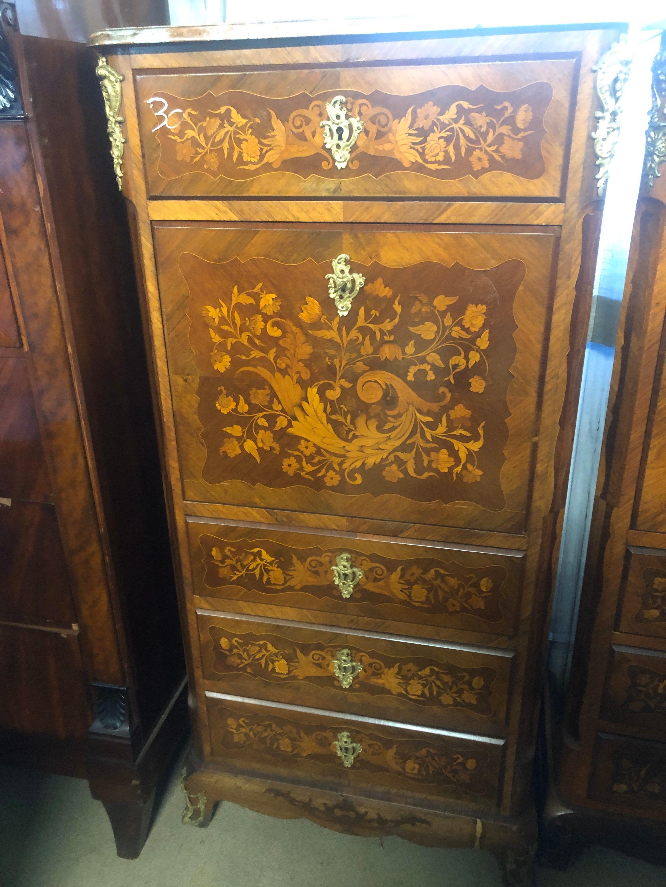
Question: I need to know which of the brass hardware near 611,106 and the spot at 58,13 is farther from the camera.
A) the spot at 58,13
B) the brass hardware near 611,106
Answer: A

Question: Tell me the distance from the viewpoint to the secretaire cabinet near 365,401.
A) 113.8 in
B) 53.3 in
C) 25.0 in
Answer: B

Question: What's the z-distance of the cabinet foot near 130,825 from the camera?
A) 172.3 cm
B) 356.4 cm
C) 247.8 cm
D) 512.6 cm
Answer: A

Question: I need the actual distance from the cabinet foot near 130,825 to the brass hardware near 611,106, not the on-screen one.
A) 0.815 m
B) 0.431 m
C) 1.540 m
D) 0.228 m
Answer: C

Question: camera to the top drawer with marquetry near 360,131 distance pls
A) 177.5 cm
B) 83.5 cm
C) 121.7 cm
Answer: C

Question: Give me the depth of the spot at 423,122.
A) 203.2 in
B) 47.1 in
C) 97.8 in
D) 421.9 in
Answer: B

